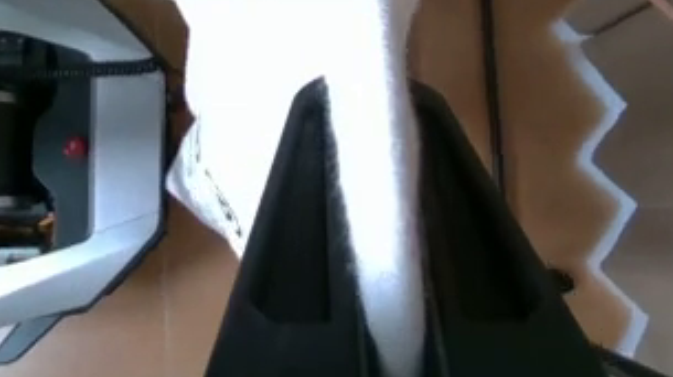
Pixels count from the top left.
From this vantage point, how far off is the point at column 73, row 371?
(A) 99.1 in (B) 26.9 in (C) 51.6 in
Answer: (C)
which of the point at column 546, row 175 and the point at column 95, row 208 does the camera see from farther away
(A) the point at column 546, row 175 (B) the point at column 95, row 208
Answer: (A)
How far off is the point at column 3, row 80 from whoever took this picture?
(A) 21.4 in (B) 38.2 in
Answer: (B)
